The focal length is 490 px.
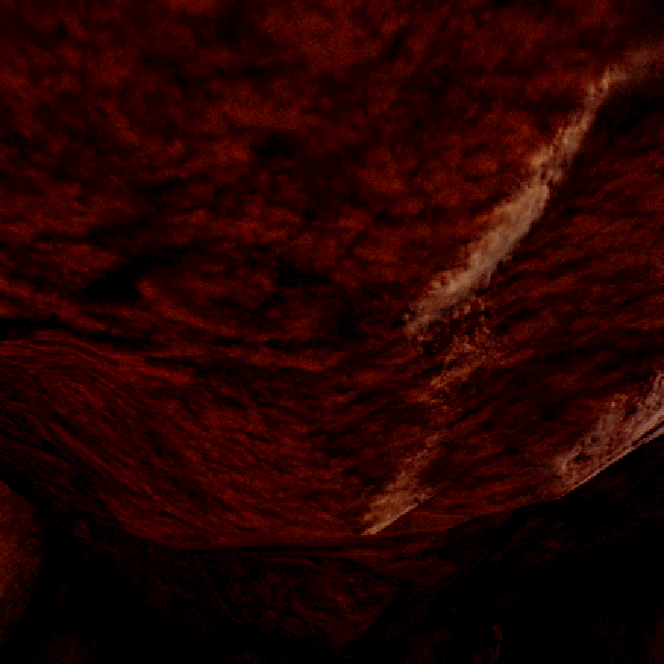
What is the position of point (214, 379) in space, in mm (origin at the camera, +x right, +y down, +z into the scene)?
(-589, 243, 2406)

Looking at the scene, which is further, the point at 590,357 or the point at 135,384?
the point at 590,357

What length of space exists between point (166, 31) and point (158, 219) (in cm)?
59

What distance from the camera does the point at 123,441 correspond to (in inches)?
126

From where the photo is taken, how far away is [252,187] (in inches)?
65.7

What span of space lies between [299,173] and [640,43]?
1104 millimetres

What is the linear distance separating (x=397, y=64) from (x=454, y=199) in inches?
18.9

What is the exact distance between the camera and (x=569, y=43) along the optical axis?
1491 millimetres

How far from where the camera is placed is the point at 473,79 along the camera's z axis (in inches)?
59.7

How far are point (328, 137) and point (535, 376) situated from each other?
1.92m

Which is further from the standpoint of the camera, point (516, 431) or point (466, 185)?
point (516, 431)

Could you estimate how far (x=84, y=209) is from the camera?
1687 millimetres

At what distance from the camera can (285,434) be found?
2601mm

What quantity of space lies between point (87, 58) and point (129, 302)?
95cm

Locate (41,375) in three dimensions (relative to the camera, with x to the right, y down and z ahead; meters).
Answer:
(-1.94, 0.29, 3.18)

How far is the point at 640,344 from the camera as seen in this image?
9.35 ft

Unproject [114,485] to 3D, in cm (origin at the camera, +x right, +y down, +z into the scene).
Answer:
(-169, 120, 369)

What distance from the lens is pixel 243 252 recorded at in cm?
185

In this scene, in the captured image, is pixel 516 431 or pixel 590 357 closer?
pixel 590 357

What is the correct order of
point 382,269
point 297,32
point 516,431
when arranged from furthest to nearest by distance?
point 516,431, point 382,269, point 297,32

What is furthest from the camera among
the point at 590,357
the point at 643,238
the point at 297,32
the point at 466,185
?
the point at 590,357

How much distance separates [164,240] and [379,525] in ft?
8.29

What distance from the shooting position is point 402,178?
1669 mm
